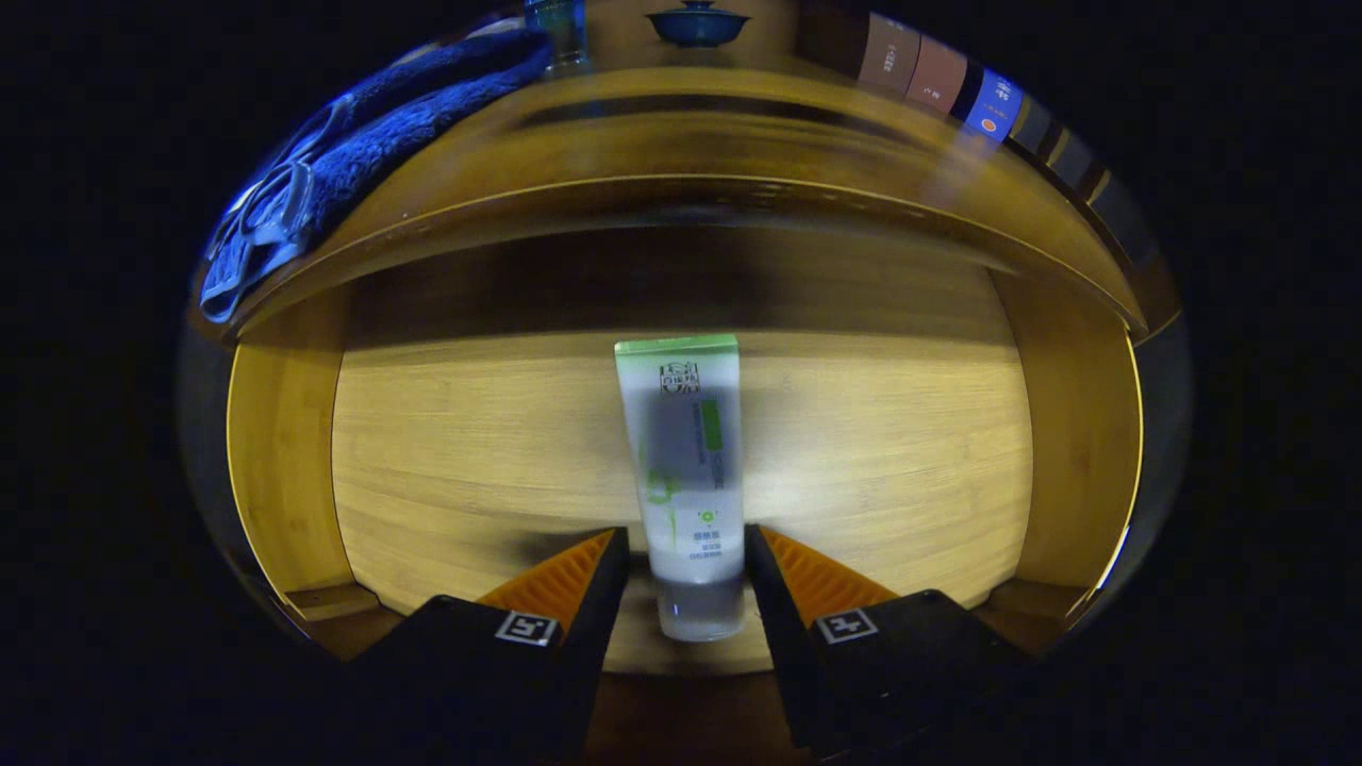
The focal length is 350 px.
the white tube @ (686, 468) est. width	3.8 cm
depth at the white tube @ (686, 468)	11.8 cm
